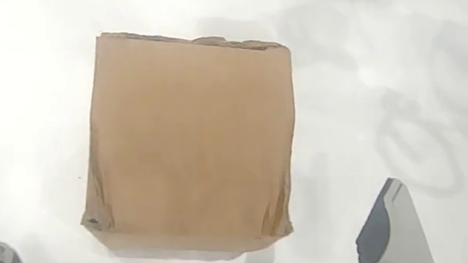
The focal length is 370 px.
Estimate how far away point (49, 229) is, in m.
0.205
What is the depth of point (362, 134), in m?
0.237
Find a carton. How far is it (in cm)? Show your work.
Location: (187, 141)
Edge pixels: (90, 143), (291, 152)
Span in the image = √((291 − 90)² + (152 − 143)²) = 201 px
Physical span ≈ 6.8 cm
Depth = focal length × physical span / span in the image = 370 × 6.8 / 201 = 12.5 cm
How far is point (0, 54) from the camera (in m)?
0.236
